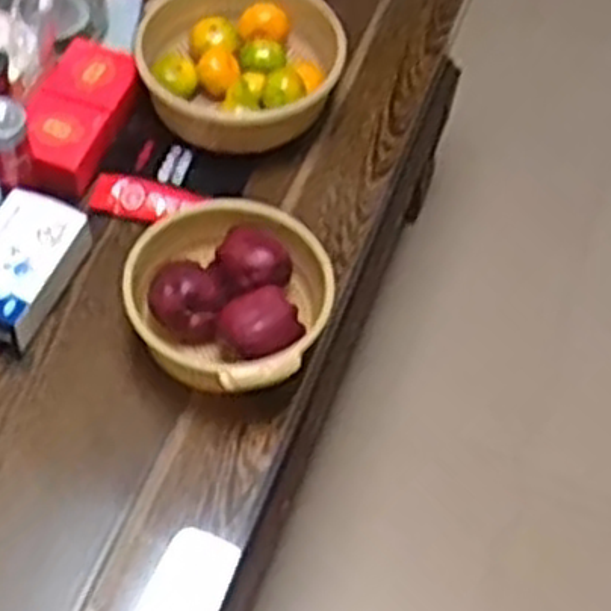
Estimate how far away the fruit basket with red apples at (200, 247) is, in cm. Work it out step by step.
Opposite edges: (120, 295), (336, 295)
Physical size ≈ 21.6 cm
Size in pixels = 336 - 120 = 216 px
Focal length ≈ 1080 px
Distance from the camera = focal length × physical size / size in pixels = 1080 × 21.6 / 216 = 108.0 cm
